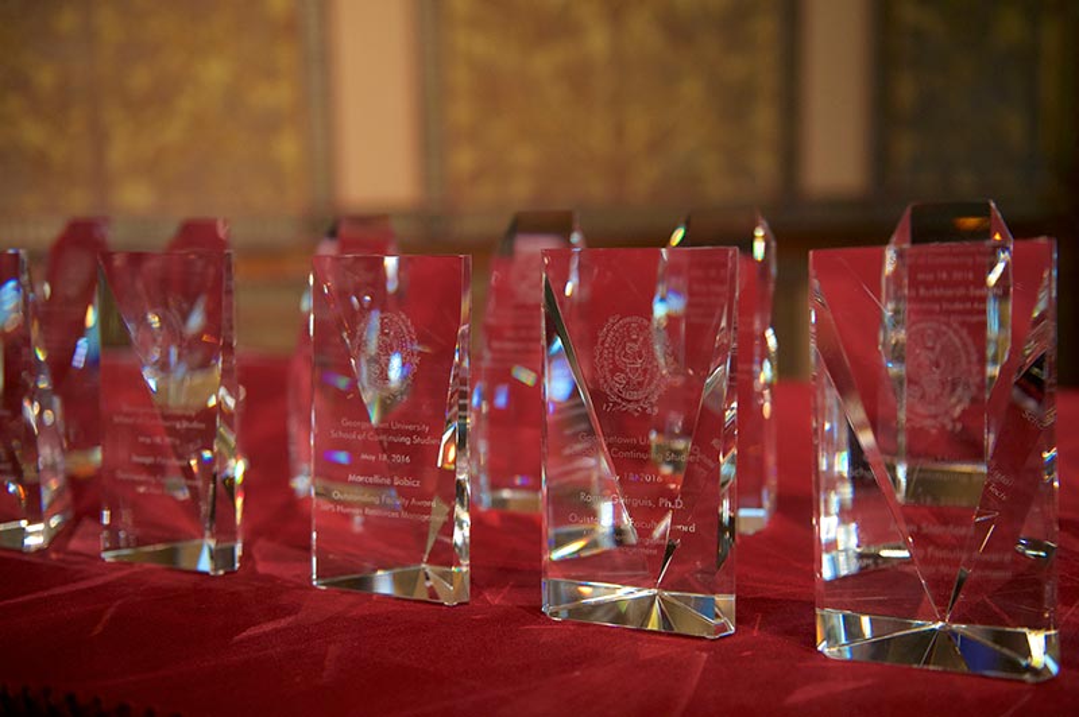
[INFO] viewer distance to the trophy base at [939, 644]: 0.609 m
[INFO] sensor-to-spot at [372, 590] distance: 0.697 m
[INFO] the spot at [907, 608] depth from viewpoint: 0.619 m
